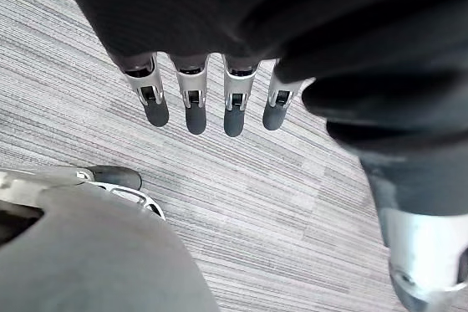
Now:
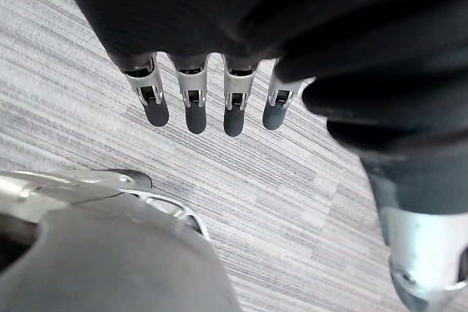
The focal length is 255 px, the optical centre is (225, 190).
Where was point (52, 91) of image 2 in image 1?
[32, 89]
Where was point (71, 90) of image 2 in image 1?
[52, 87]
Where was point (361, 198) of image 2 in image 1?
[348, 179]
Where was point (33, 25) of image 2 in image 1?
[6, 21]
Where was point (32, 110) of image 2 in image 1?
[13, 111]
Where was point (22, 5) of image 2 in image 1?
out of view
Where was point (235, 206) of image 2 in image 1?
[226, 194]
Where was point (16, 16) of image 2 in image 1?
out of view
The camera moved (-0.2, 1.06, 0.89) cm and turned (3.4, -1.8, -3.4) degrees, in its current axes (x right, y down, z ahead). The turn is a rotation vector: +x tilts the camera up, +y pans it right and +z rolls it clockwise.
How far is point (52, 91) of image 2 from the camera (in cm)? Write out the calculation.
Match in image 1: (32, 89)
Lens distortion: small
Without the rotation = (32, 89) rotated by (-3.4, 1.8, 3.4) degrees = (54, 98)
Parallax in y = 98 − 91 = 7 px, too small to triangulate
Estimated depth ≈ 52.5 cm
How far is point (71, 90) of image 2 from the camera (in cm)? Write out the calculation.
Match in image 1: (52, 87)
Lens distortion: small
Without the rotation = (52, 87) rotated by (-3.4, 1.8, 3.4) degrees = (73, 97)
Parallax in y = 97 − 90 = 7 px, too small to triangulate
Estimated depth ≈ 53.5 cm
